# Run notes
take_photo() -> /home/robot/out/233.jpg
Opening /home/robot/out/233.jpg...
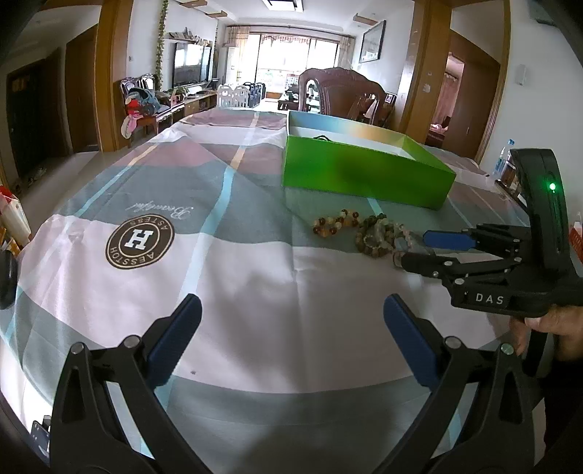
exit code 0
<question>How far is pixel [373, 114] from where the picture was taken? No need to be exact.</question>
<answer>About 1.0 meters from the camera.</answer>
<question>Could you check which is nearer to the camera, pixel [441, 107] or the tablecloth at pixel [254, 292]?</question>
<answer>The tablecloth at pixel [254, 292].</answer>
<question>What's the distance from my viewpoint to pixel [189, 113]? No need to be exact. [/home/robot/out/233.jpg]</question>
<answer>I'd say 3.3 meters.</answer>
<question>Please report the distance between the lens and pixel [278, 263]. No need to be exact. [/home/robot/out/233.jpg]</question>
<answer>The depth is 0.2 meters.</answer>
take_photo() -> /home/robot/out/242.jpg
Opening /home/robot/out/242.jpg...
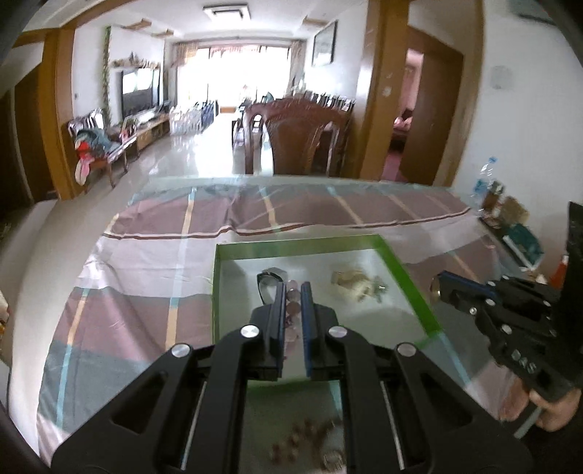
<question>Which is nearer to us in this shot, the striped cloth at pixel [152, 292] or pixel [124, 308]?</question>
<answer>That would be pixel [124, 308].</answer>
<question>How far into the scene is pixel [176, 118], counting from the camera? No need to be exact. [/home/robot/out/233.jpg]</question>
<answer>Roughly 2.9 meters from the viewpoint.</answer>
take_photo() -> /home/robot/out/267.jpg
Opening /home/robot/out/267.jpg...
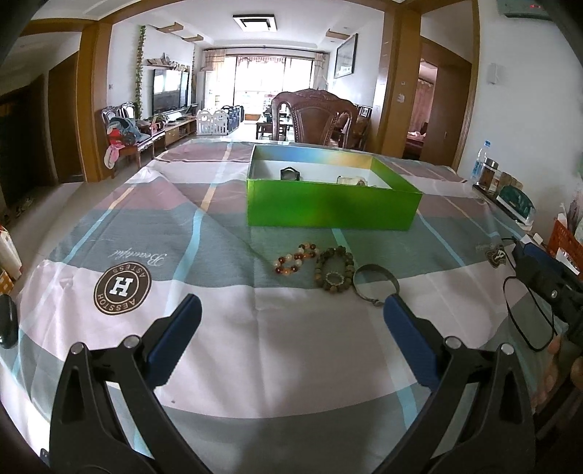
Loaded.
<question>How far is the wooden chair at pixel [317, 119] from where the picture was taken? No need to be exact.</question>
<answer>It's about 1.0 meters away.</answer>
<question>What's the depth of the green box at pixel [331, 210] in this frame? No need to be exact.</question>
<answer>About 0.3 meters from the camera.</answer>
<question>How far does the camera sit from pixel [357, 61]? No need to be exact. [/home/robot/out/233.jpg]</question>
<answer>It's roughly 3.9 meters from the lens.</answer>
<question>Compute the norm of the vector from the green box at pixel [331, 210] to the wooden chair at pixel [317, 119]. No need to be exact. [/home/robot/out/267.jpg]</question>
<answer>I'd say 0.9 meters.</answer>
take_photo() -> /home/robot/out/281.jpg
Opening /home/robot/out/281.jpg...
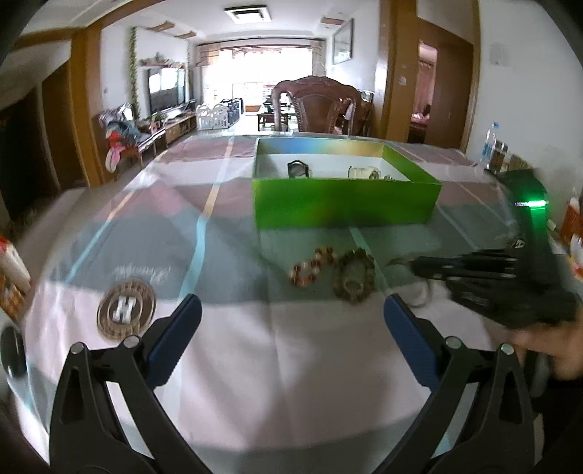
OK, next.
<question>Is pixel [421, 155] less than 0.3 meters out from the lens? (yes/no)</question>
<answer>no</answer>
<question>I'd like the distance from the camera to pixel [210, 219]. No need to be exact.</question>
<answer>Its depth is about 0.3 meters.</answer>
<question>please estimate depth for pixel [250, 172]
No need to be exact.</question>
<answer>0.4 meters from the camera.</answer>
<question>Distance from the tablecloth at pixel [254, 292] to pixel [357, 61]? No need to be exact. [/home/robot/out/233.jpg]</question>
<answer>Estimated: 5.7 meters.</answer>
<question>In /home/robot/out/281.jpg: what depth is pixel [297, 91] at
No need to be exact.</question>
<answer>The depth is 0.9 meters.</answer>
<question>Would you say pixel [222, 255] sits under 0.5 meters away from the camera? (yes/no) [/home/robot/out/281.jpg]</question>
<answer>yes</answer>
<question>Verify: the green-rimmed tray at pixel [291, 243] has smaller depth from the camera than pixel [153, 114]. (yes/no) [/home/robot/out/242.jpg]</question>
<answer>yes</answer>
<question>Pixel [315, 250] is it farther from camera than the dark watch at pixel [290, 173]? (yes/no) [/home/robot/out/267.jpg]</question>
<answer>no</answer>
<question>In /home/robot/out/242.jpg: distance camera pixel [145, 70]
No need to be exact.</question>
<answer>It's about 2.9 meters away.</answer>
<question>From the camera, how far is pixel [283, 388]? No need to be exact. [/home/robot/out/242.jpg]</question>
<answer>Around 0.2 meters.</answer>
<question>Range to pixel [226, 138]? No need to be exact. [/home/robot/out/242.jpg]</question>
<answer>Close to 3.8 meters.</answer>
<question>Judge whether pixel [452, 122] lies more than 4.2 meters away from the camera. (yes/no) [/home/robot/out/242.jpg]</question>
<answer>no</answer>
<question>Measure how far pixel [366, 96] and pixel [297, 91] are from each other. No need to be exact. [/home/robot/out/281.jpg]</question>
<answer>About 2.0 meters apart.</answer>
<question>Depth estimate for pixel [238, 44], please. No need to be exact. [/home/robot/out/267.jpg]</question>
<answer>Maybe 4.1 meters.</answer>
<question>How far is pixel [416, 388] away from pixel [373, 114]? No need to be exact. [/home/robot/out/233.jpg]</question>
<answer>Roughly 1.2 meters.</answer>
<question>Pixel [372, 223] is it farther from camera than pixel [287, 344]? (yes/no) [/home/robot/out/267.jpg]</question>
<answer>yes</answer>
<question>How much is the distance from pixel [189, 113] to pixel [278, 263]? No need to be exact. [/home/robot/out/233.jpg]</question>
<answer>It comes to 4.2 meters.</answer>
